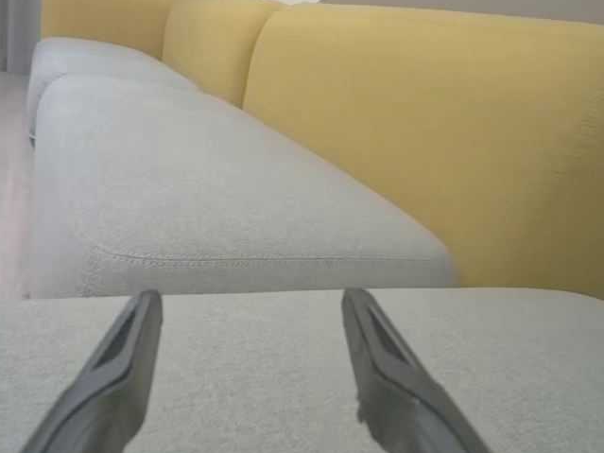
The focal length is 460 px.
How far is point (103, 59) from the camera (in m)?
1.671
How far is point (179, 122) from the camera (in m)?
0.890
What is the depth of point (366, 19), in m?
1.006
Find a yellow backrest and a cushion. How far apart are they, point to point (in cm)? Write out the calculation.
Yellow backrest: at (510, 121), depth ≈ 65.9 cm
Cushion: at (192, 206), depth ≈ 55.2 cm
Difference across the image ≈ 46.6 cm
Depth difference = 65.9 - 55.2 = 10.7 cm
Distance = sqrt(difference across the image^2 + depth difference^2) = sqrt(46.6^2 + 10.7^2) = 47.8 cm
